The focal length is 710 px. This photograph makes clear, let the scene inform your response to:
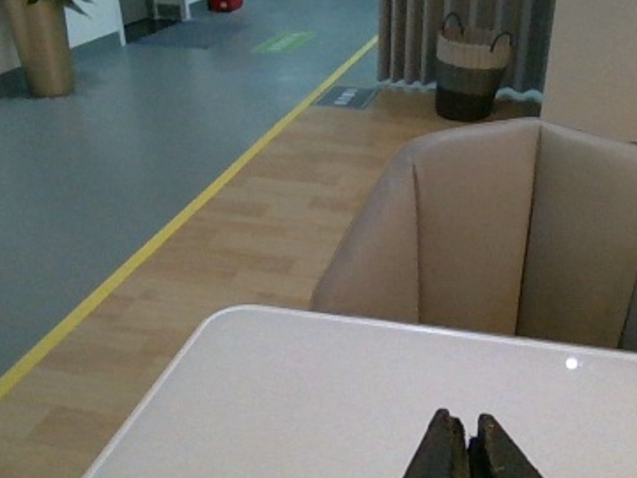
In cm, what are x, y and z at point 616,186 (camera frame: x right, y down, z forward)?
(33.8, -6.0, 77.5)

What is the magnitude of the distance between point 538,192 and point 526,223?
0.040m

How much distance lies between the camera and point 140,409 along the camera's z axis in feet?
2.203

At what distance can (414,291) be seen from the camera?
2.752 feet

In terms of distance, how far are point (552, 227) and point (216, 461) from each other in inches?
18.04

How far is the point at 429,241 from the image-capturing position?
827 mm

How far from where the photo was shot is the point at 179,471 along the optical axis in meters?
0.595

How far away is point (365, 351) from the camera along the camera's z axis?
2.448 feet

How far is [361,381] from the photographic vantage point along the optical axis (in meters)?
0.697

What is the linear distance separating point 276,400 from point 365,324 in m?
0.163

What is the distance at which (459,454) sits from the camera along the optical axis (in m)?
0.084

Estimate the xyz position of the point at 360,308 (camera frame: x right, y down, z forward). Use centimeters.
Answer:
(4.9, 8.1, 81.3)

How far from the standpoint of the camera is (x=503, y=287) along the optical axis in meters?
0.828

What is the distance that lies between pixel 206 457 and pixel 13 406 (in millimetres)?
1398

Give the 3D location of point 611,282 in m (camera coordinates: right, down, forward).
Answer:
(0.338, 0.049, 0.782)

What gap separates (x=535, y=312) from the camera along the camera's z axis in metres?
0.825
